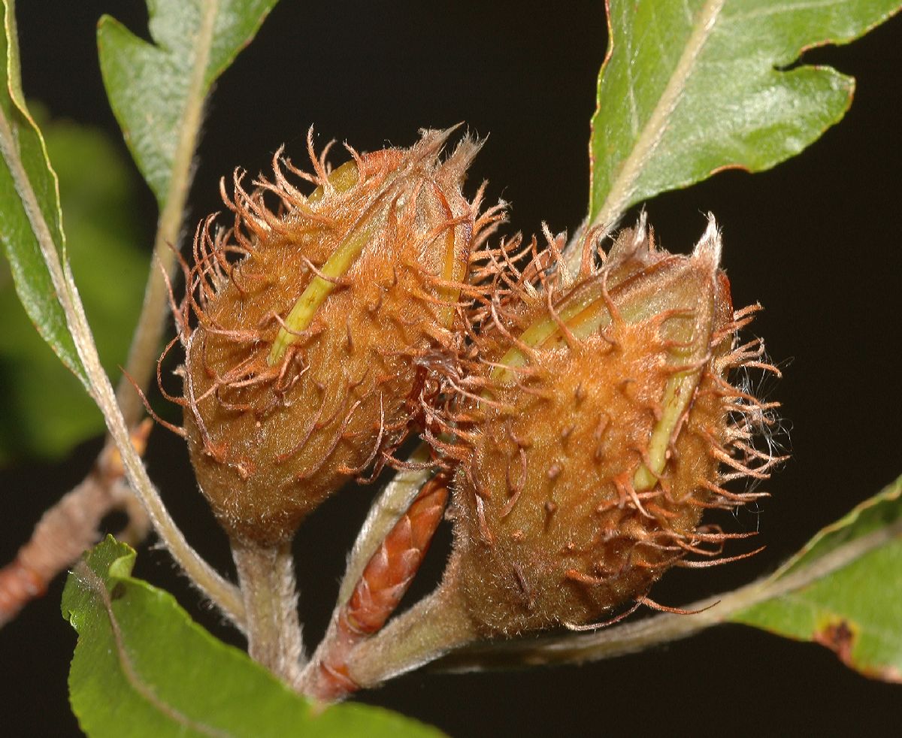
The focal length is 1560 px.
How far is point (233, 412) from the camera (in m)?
0.08
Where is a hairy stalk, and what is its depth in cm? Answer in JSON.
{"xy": [270, 607], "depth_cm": 8.9}
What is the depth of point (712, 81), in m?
0.09
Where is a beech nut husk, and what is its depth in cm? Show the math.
Pixel: (317, 325)
Edges: (220, 521), (425, 131)
Size in pixels = √((425 - 220)² + (521 - 131)²) = 441 px
Real size ≈ 2.2 cm
Distance from the camera = focal length · real size / size in pixels = 1560 · 2.2 / 441 = 7.8 cm
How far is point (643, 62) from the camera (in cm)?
9.3
